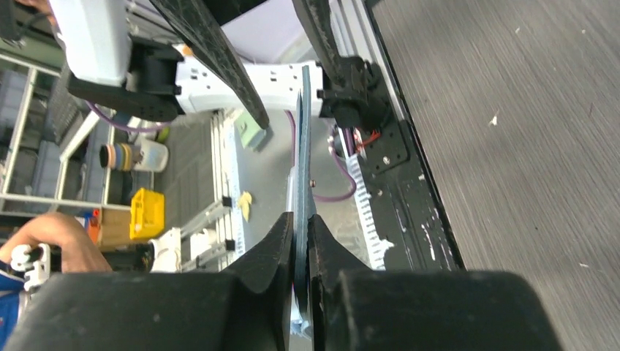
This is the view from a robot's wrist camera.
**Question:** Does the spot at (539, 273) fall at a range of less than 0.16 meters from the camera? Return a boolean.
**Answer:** False

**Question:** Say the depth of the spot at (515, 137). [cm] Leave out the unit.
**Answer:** 39

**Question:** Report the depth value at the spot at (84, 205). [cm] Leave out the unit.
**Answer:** 318

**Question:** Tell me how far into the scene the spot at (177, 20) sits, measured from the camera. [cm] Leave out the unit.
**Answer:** 14

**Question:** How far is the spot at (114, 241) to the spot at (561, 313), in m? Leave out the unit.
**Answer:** 3.69

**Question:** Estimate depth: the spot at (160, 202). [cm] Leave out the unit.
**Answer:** 333

